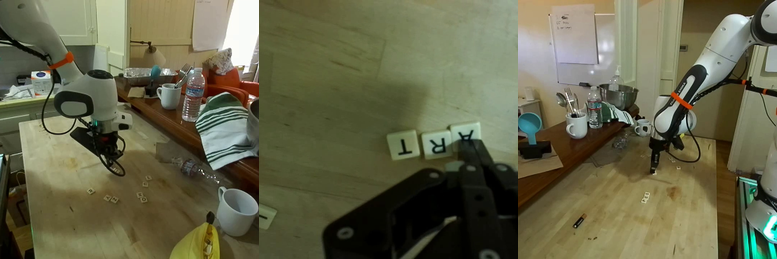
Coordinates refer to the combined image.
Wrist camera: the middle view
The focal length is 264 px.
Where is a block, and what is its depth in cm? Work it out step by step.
Position in the image: (465, 128)
Edge pixels: (451, 138), (480, 134)
Size in pixels = √((480 - 451)² + (138 - 134)²) = 29 px
Physical size ≈ 1.9 cm
Distance from the camera = focal length · physical size / size in pixels = 264 · 1.9 / 29 = 17.3 cm
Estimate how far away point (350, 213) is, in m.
0.095
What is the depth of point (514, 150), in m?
0.180
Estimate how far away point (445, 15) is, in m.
0.138
